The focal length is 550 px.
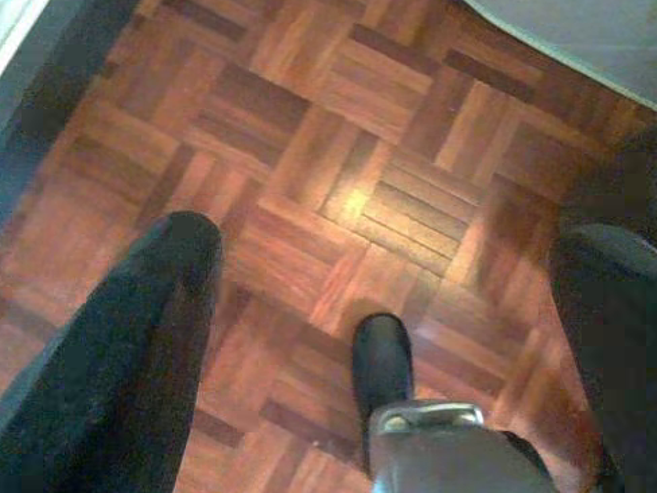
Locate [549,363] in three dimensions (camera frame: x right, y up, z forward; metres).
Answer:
(0.267, -0.140, 0.655)

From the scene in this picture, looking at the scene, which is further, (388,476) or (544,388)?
(544,388)

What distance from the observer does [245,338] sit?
0.665 m

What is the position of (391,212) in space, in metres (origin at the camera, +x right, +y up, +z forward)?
(0.078, 0.043, 0.676)

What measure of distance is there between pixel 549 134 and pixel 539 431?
0.364 meters

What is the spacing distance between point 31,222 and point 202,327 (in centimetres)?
68.6

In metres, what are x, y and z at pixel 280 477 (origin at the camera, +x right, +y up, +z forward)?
(-0.054, -0.266, 0.648)

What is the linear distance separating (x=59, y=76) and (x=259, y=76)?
0.234 metres

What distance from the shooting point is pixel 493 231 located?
0.671m

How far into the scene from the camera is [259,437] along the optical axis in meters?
0.654

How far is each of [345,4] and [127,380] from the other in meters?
0.717

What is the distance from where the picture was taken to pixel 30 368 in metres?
0.064

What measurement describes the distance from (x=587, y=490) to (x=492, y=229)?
0.324 m

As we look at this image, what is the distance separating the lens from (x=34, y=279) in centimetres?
67.7

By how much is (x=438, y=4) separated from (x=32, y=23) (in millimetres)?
484

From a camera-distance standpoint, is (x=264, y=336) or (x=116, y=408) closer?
(x=116, y=408)

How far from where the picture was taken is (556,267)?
101 millimetres

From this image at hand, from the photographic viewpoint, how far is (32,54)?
0.608m

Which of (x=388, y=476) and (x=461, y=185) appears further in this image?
(x=461, y=185)

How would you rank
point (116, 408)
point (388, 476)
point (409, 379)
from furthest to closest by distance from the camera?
1. point (409, 379)
2. point (388, 476)
3. point (116, 408)

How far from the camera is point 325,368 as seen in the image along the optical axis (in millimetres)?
659

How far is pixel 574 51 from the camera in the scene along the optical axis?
647 mm

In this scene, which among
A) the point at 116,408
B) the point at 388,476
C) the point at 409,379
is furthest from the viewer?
the point at 409,379
